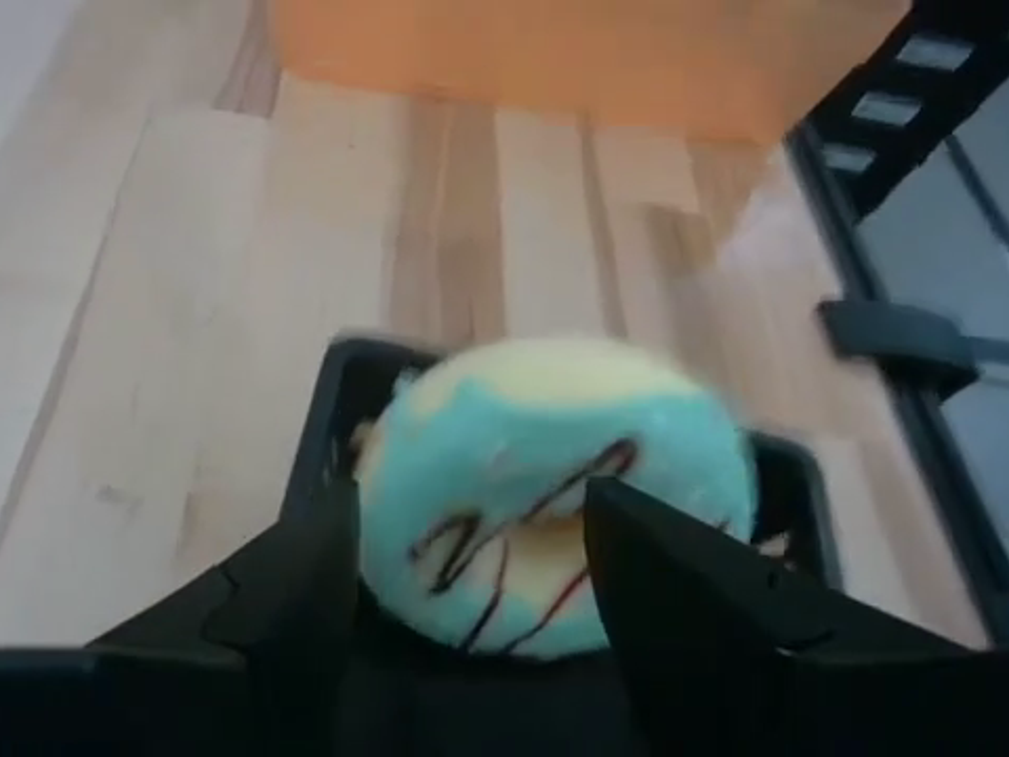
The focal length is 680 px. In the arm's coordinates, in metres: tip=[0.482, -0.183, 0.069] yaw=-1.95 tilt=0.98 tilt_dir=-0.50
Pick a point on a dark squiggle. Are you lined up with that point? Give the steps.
Dark squiggle: pixel (551, 495)
Going straight down, the gripper lands at: (469, 526)
Gap right in the image ≈ 0.013 m
Gap up in the image ≈ 0.004 m
Image right, in the arm's axes = (cos(yaw), sin(yaw)) = (cos(-1.95), sin(-1.95)) = (-0.370, -0.929)
Image up, in the arm's axes = (-sin(yaw), cos(yaw)) = (0.929, -0.370)
Move = gap right × image right + gap up × image up = 0.013 × (-0.370, -0.929) + 0.004 × (0.929, -0.370) = (-0.001, -0.014) m
Goal = tip + move = (0.482, -0.183) + (-0.001, -0.014) = (0.481, -0.197) m
Distance to move = √((-0.001)² + (-0.014)²) = 0.014 m
Lined up (within 0.02 m)? 0.014 < 0.02, so yes
